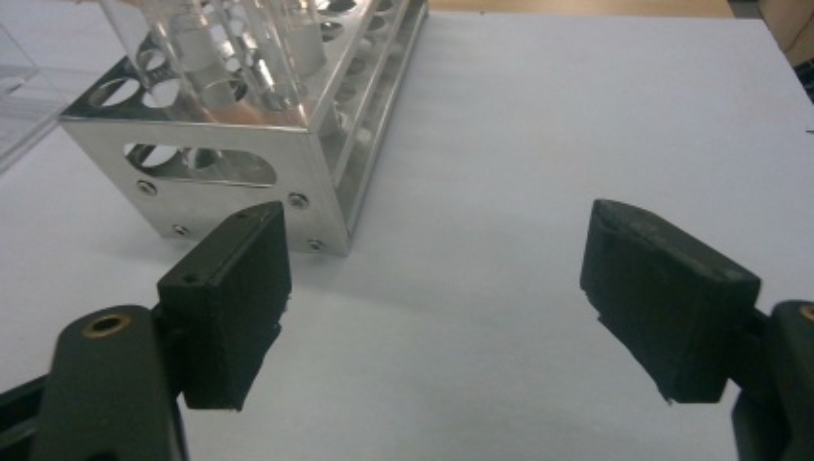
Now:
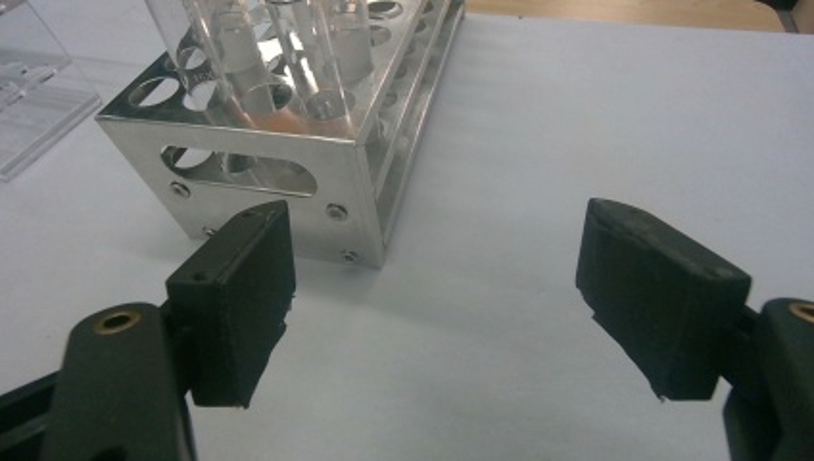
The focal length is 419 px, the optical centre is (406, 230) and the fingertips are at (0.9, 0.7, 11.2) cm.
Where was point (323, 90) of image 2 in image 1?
[278, 84]
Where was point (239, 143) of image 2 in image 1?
[198, 136]
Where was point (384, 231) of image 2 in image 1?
[348, 219]
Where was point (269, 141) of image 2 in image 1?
[227, 133]
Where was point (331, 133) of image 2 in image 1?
[284, 122]
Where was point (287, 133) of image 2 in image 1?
[243, 125]
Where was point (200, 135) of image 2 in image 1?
[161, 131]
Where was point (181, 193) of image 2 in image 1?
[148, 190]
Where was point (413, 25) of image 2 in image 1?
[366, 21]
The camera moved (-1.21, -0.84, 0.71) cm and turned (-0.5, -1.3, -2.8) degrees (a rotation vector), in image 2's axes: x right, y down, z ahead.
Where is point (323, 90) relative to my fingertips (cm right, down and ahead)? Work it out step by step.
Match in image 1: (278, 84)
Lens distortion: small
Corrected for the turn = (278, 84) rotated by (0.5, 1.3, 2.8) degrees = (295, 75)
Parallax in x = 295 − 323 = -28 px
Pixels from centre = 295 − 406 = -111 px
Depth = (focal length × move right − pixels from centre × move ahead) / parallax = (419 × (-1.21) − (-111) × 0.71) / (-28) = (-506.99 − (-78.81)) / (-28) = -428.18 / (-28) = 15.3 cm
Right of the camera = (x − centre x) × depth / focal length = (323 − 406) × 15.3 / 419 = -3.0 cm
Down from the camera = (y − centre y) × depth / focal length = (90 − 230) × 15.3 / 419 = -5.1 cm
From the fingertips = (right, down, depth) − fingertips = (-3.0, -5.1, 15.3) − (0.9, 0.7, 11.2) = (-3.9, -5.8, 4.1) cm
Between the fingers? no
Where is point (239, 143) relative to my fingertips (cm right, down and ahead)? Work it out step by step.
Match in image 1: (198, 136)
Lens distortion: small
Corrected for the turn = (198, 136) rotated by (0.5, 1.3, 2.8) degrees = (214, 123)
Parallax in x = 214 − 239 = -25 px
Pixels from centre = 214 − 406 = -192 px
Depth = (focal length × move right − pixels from centre × move ahead) / parallax = (419 × (-1.21) − (-192) × 0.71) / (-25) = (-506.99 − (-136.32)) / (-25) = -370.67 / (-25) = 14.8 cm
Right of the camera = (x − centre x) × depth / focal length = (239 − 406) × 14.8 / 419 = -5.9 cm
Down from the camera = (y − centre y) × depth / focal length = (143 − 230) × 14.8 / 419 = -3.1 cm
From the fingertips = (right, down, depth) − fingertips = (-5.9, -3.1, 14.8) − (0.9, 0.7, 11.2) = (-6.8, -3.8, 3.6) cm
Between the fingers? no
